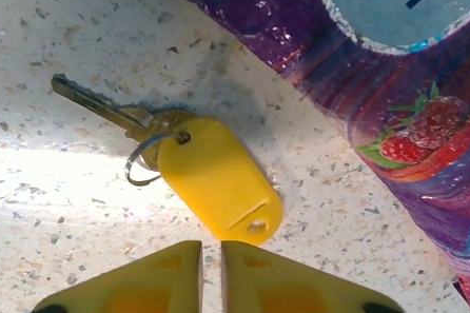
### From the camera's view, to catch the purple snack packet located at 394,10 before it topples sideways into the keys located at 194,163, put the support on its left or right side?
Left

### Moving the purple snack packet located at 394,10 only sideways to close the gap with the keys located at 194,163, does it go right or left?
Left

